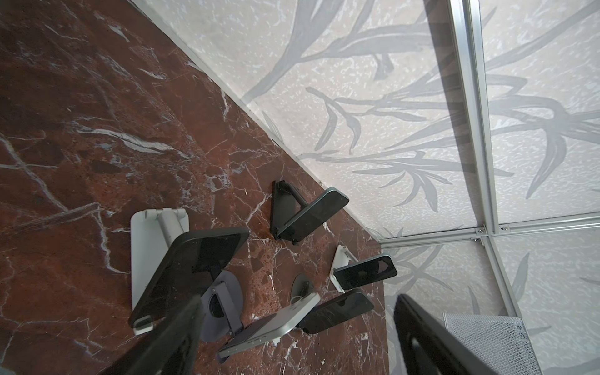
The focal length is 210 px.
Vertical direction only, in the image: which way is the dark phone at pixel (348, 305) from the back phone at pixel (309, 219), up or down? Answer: Down
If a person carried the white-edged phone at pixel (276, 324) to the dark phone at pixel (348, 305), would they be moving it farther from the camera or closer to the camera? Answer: Farther
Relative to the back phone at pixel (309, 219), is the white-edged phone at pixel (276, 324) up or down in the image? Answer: Down
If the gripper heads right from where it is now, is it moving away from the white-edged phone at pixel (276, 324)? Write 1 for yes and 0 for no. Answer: 1
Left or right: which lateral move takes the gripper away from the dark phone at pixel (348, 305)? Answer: Left
